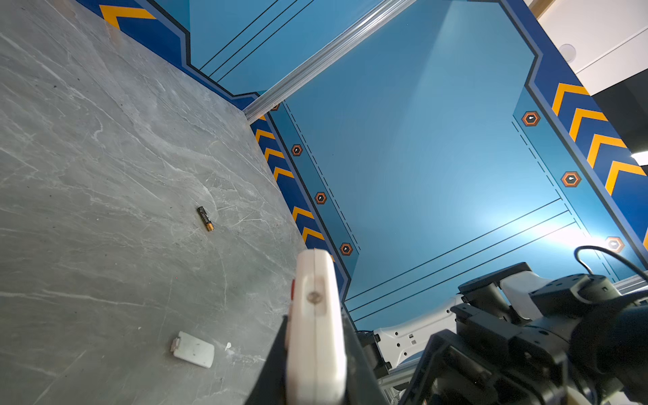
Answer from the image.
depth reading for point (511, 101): 26.9 inches
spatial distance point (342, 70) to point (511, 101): 21.2 inches
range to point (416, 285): 29.7 inches
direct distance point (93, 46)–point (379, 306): 36.4 inches
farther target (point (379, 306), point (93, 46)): Point (379, 306)
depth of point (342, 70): 32.6 inches
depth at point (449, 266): 28.6 inches
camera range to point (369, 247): 31.5 inches
